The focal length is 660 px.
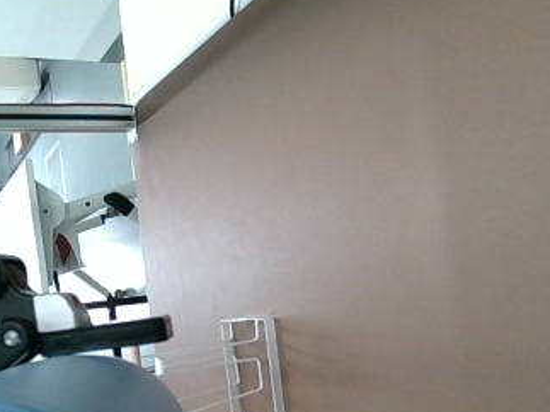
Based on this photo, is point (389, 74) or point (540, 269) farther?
point (389, 74)

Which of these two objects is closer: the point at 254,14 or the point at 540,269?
the point at 540,269

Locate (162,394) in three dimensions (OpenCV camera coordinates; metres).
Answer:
(-0.029, 0.049, 0.167)

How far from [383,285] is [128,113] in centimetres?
75.3

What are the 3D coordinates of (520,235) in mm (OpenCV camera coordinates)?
(193, 24, 530)

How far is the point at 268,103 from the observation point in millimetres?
849

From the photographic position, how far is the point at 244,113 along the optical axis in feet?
2.961

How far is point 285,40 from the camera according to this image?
809mm

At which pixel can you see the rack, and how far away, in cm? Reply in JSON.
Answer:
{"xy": [254, 402], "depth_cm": 91.1}

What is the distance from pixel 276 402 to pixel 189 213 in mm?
356

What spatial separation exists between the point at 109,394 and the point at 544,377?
45.5cm

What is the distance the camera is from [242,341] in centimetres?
93.2

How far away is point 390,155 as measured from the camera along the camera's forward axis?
0.657 metres

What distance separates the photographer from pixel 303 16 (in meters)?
0.776

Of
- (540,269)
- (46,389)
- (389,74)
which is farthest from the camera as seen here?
(389,74)

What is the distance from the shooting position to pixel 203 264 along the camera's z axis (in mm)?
1032

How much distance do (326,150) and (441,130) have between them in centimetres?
17.5

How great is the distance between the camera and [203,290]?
1036 millimetres
